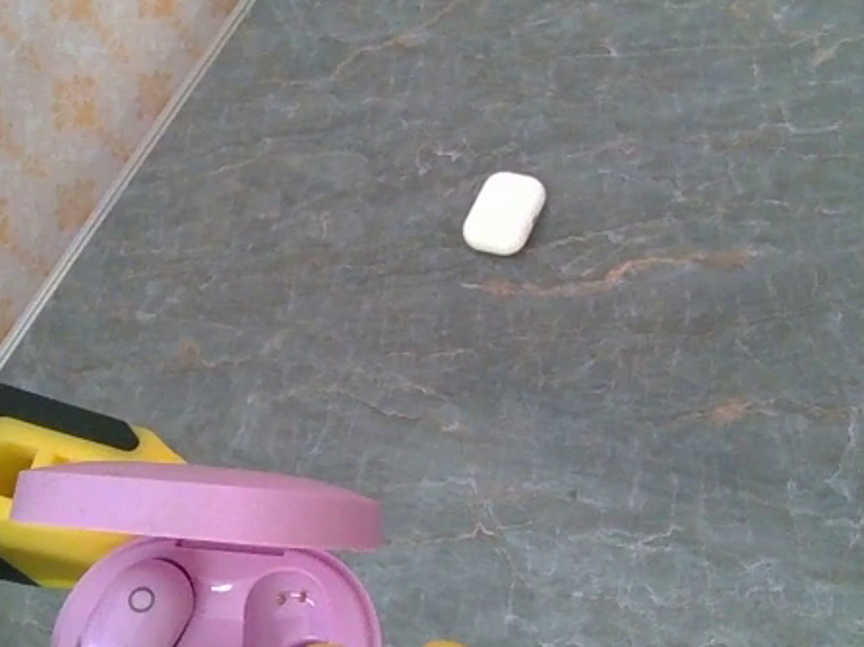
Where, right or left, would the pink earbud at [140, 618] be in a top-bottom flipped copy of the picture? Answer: left
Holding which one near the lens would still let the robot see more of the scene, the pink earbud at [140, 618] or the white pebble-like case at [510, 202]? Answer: the pink earbud
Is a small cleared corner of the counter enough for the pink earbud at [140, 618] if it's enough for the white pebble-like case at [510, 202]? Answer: yes
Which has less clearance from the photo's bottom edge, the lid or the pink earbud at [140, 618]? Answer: the pink earbud
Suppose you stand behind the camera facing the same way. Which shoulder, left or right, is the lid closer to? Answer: left
